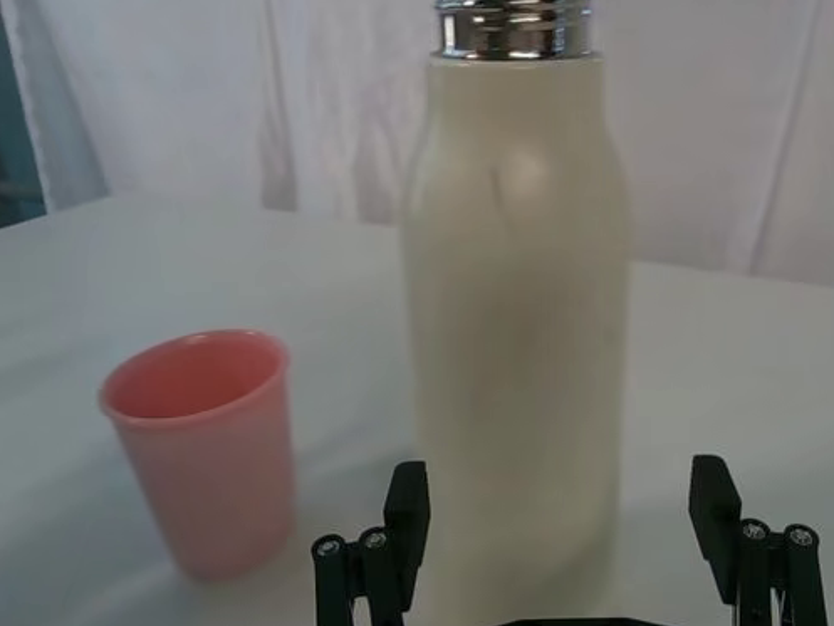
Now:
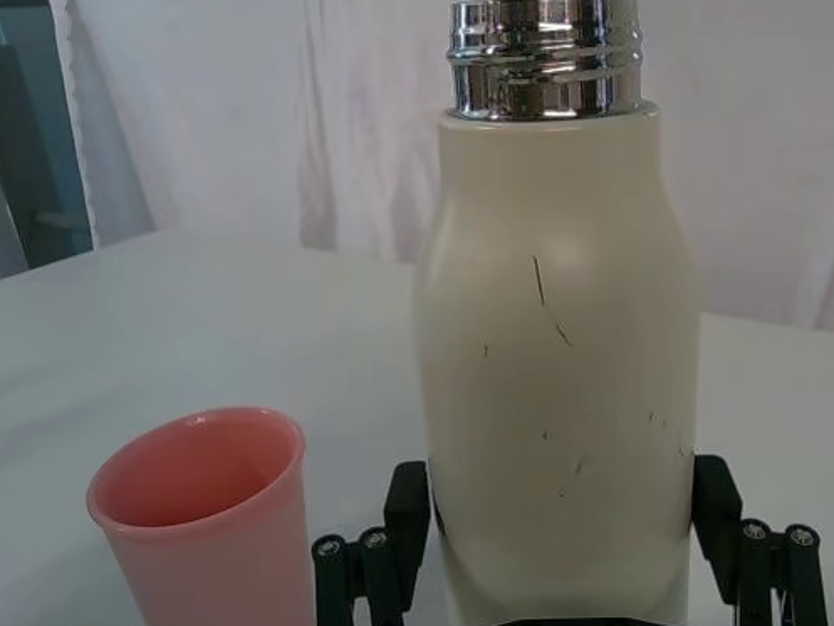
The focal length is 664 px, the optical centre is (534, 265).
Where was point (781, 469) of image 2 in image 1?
[708, 388]
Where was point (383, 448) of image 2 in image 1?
[352, 381]
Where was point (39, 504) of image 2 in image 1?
[30, 435]
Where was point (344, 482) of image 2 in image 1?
[318, 409]
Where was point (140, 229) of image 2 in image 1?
[94, 194]
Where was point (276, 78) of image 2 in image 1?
[233, 42]
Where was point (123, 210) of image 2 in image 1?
[77, 176]
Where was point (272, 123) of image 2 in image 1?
[231, 87]
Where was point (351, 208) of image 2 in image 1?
[311, 171]
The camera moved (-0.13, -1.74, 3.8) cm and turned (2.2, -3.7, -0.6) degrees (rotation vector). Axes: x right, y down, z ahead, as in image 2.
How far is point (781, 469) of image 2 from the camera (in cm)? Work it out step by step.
Same point in image 1: (708, 388)
Lens distortion: small
With the camera's turn undone = (708, 388) rotated by (-2.2, 3.7, 0.6) degrees = (755, 419)
Parallax in y = 419 - 469 = -50 px
Pixels from centre = 419 - 265 = 154 px
Depth = (focal length * move down - pixels from centre * move ahead) / parallax = (664 * (-1.74) - 154 * 3.8) / (-50) = (-1155.36 - 585.2) / (-50) = -1740.56 / (-50) = 34.8 cm
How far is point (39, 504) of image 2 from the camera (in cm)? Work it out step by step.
Same point in image 1: (30, 435)
Lens distortion: small
With the camera's turn undone = (30, 435) rotated by (-2.2, 3.7, 0.6) degrees = (88, 449)
Parallax in y = 449 - 504 = -55 px
Pixels from centre = 449 - 265 = 184 px
Depth = (focal length * move down - pixels from centre * move ahead) / parallax = (664 * (-1.74) - 184 * 3.8) / (-55) = (-1155.36 - 699.2) / (-55) = -1854.56 / (-55) = 33.7 cm
